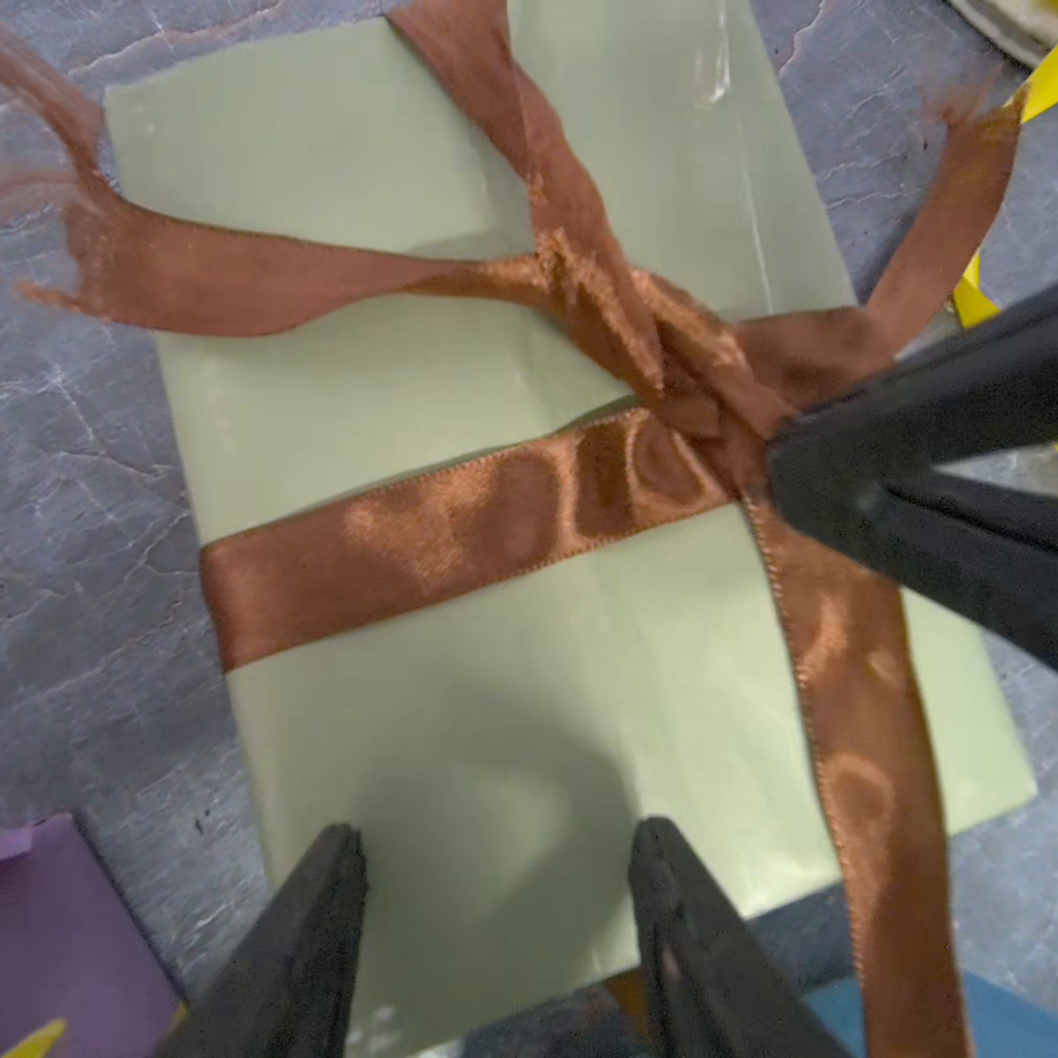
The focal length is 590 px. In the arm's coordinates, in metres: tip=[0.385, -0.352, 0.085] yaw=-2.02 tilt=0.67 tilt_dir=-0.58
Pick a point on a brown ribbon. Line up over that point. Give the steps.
Brown ribbon: pixel (457, 530)
Where the gripper would land: (485, 857)
Error right in the image ≈ -0.006 m
Error up in the image ≈ 0.049 m
Image right, in the arm's axes = (cos(yaw), sin(yaw)) = (cos(-2.02), sin(-2.02)) = (-0.434, -0.901)
Image up, in the arm's axes = (-sin(yaw), cos(yaw)) = (0.901, -0.434)
Move = error right · image right + error up · image up = -0.006 · (-0.434, -0.901) + 0.049 · (0.901, -0.434) = (0.047, -0.016) m
New position = tip + move = (0.385, -0.352) + (0.047, -0.016) = (0.432, -0.368) m
Length of the move = √(0.047² + (-0.016)²) = 0.050 m
Lined up before the move (within 0.02 m)? 0.050 ≥ 0.02, so no
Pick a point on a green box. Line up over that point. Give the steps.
Green box: pixel (457, 716)
Where the gripper would land: (485, 857)
Error right in the image ≈ -0.006 m
Error up in the image ≈ 0.021 m
Image right, in the arm's axes = (cos(yaw), sin(yaw)) = (cos(-2.02), sin(-2.02)) = (-0.434, -0.901)
Image up, in the arm's axes = (-sin(yaw), cos(yaw)) = (0.901, -0.434)
Move = error right · image right + error up · image up = -0.006 · (-0.434, -0.901) + 0.021 · (0.901, -0.434) = (0.022, -0.004) m
New position = tip + move = (0.385, -0.352) + (0.022, -0.004) = (0.407, -0.356) m
Length of the move = √(0.022² + (-0.004)²) = 0.022 m
Lined up before the move (within 0.02 m)? 0.022 ≥ 0.02, so no
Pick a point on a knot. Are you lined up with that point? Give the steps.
Knot: pixel (686, 384)
Where the gripper would land: (485, 857)
Error right in the image ≈ 0.034 m
Error up in the image ≈ 0.073 m
Image right, in the arm's axes = (cos(yaw), sin(yaw)) = (cos(-2.02), sin(-2.02)) = (-0.434, -0.901)
Image up, in the arm's axes = (-sin(yaw), cos(yaw)) = (0.901, -0.434)
Move = error right · image right + error up · image up = 0.034 · (-0.434, -0.901) + 0.073 · (0.901, -0.434) = (0.051, -0.062) m
New position = tip + move = (0.385, -0.352) + (0.051, -0.062) = (0.436, -0.414) m
Length of the move = √(0.051² + (-0.062)²) = 0.080 m
Lined up (within 0.02 m)? 0.080 ≥ 0.02, so no
